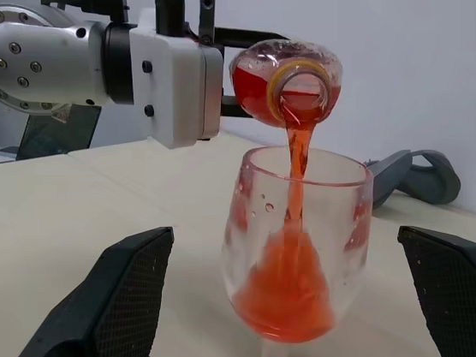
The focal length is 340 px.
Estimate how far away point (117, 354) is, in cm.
6.4
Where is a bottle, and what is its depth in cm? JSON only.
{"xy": [286, 80], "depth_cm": 15.1}
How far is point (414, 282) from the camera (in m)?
0.098
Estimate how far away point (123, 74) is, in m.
0.188
